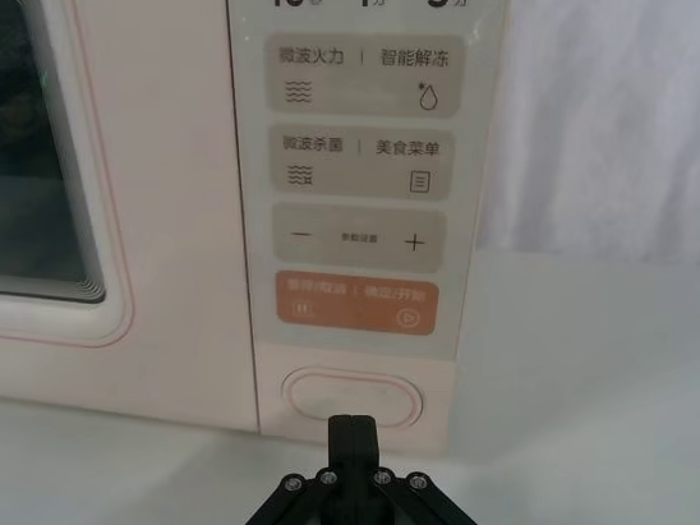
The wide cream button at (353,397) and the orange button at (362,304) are 4.6 centimeters apart.
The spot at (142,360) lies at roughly 21.2 centimeters from the camera.
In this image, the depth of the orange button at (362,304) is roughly 18.2 centimeters.
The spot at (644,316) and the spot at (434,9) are 28.7 centimeters apart.
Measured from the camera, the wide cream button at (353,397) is 20.5 centimeters away.
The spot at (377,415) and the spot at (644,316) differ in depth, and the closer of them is the spot at (377,415).
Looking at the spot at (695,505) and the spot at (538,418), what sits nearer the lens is the spot at (695,505).
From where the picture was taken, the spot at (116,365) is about 21.5 centimeters away.
